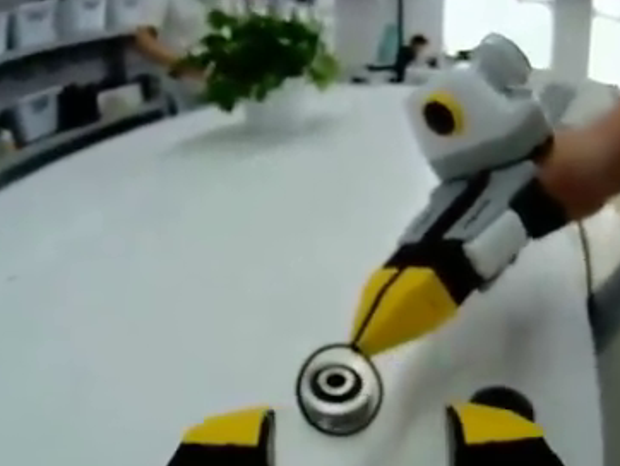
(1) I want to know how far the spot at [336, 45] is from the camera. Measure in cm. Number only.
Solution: 453.9
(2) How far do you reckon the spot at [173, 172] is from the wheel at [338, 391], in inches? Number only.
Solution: 21.5
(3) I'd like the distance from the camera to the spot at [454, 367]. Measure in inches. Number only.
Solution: 8.5
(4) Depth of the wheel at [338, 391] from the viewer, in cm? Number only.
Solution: 18.9
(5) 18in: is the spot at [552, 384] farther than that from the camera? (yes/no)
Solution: No
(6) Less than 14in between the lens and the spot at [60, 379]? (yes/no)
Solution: Yes
